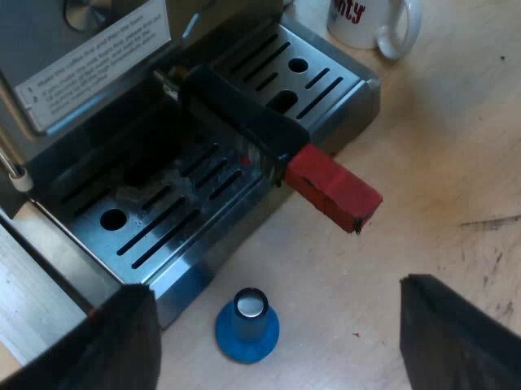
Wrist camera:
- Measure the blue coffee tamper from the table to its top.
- 70 mm
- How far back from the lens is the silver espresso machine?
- 391 mm
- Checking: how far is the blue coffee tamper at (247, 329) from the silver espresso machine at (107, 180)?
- 161 mm
